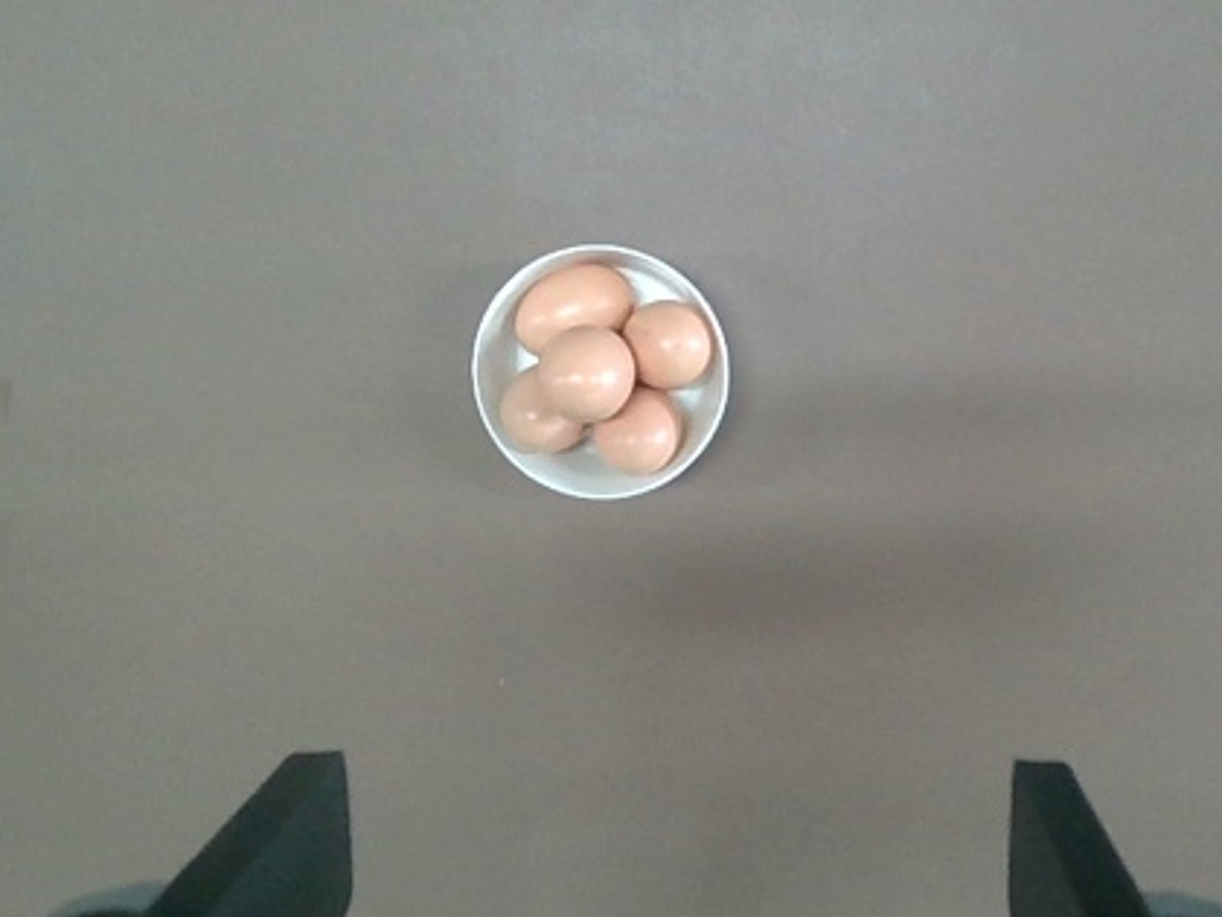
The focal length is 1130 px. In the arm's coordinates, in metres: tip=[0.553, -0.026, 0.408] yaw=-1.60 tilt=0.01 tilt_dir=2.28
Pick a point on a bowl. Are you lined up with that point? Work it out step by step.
Bowl: pixel (580, 475)
Where the gripper would land: (745, 395)
Gap right in the image ≈ -0.077 m
Gap up in the image ≈ -0.032 m
Image right, in the arm's axes = (cos(yaw), sin(yaw)) = (cos(-1.60), sin(-1.60)) = (-0.029, -1.000)
Image up, in the arm's axes = (-sin(yaw), cos(yaw)) = (1.000, -0.029)
Move = gap right · image right + gap up · image up = -0.077 · (-0.029, -1.000) + (-0.032) · (1.000, -0.029) = (-0.030, 0.078) m
New position = tip + move = (0.553, -0.026) + (-0.030, 0.078) = (0.523, 0.052) m
Distance to move = √((-0.030)² + 0.078²) = 0.084 m
Lined up (within 0.02 m)? 0.084 ≥ 0.02, so no
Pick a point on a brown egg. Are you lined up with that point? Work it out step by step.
Brown egg: pixel (580, 298)
Where the gripper would land: (745, 395)
Gap right in the image ≈ -0.075 m
Gap up in the image ≈ 0.052 m
Image right, in the arm's axes = (cos(yaw), sin(yaw)) = (cos(-1.60), sin(-1.60)) = (-0.029, -1.000)
Image up, in the arm's axes = (-sin(yaw), cos(yaw)) = (1.000, -0.029)
Move = gap right · image right + gap up · image up = -0.075 · (-0.029, -1.000) + 0.052 · (1.000, -0.029) = (0.054, 0.073) m
New position = tip + move = (0.553, -0.026) + (0.054, 0.073) = (0.607, 0.047) m
Distance to move = √(0.054² + 0.073²) = 0.091 m
Lined up (within 0.02 m)? 0.091 ≥ 0.02, so no
